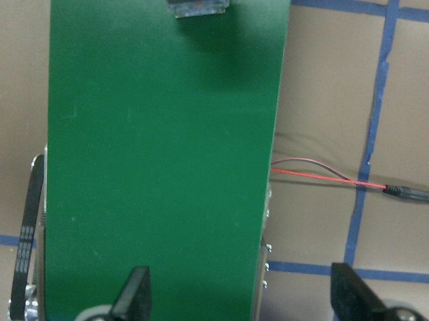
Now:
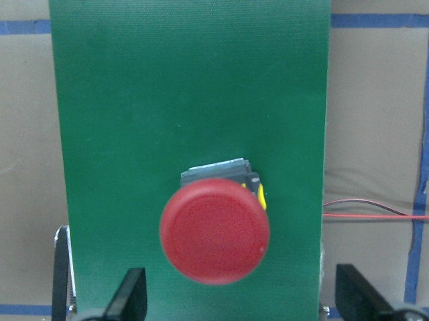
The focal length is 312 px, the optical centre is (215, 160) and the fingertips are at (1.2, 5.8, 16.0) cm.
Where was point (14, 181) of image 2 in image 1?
out of view
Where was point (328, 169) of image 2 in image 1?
[287, 133]
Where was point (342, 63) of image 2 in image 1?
[307, 38]
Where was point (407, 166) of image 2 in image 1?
[356, 138]
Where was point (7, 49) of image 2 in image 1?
out of view
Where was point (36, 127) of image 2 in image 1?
[25, 64]
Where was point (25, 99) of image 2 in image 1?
[17, 37]
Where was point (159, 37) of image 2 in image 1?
out of view
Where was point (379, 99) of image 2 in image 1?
[336, 75]
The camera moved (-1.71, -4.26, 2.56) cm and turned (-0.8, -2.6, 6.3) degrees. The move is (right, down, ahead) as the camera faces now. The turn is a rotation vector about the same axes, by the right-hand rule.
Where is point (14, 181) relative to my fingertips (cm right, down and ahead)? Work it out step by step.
Same point in image 1: out of view, so can't triangulate
Estimated depth ≈ 25.9 cm
Right of the camera = (x − centre x) × depth / focal length = (14 − 215) × 25.9 / 312 = -16.7 cm
Down from the camera = (y − centre y) × depth / focal length = (181 − 160) × 25.9 / 312 = 1.7 cm
From the fingertips = (right, down, depth) − fingertips = (-16.7, 1.7, 25.9) − (1.2, 5.8, 16.0) = (-17.9, -4.1, 9.9) cm
Between the fingers? no
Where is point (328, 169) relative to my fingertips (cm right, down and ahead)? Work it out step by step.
Same point in image 1: (287, 133)
Lens distortion: small
With the camera's turn undone = (287, 133) rotated by (0.8, 2.6, -6.3) degrees = (298, 120)
Disparity in y = 120 − 169 = -49 px
Pixels from centre = 120 − 160 = -40 px
Depth = (focal length × move down − pixels from centre × move ahead) / disparity = (312 × (-4.26) − (-40) × 2.56) / (-49) = (-1329.12 − (-102.4)) / (-49) = -1226.72 / (-49) = 25.0 cm
Right of the camera = (x − centre x) × depth / focal length = (328 − 215) × 25.0 / 312 = 9.1 cm
Down from the camera = (y − centre y) × depth / focal length = (169 − 160) × 25.0 / 312 = 0.7 cm
From the fingertips = (right, down, depth) − fingertips = (9.1, 0.7, 25.0) − (1.2, 5.8, 16.0) = (7.9, -5.1, 9.0) cm
Between the fingers? no
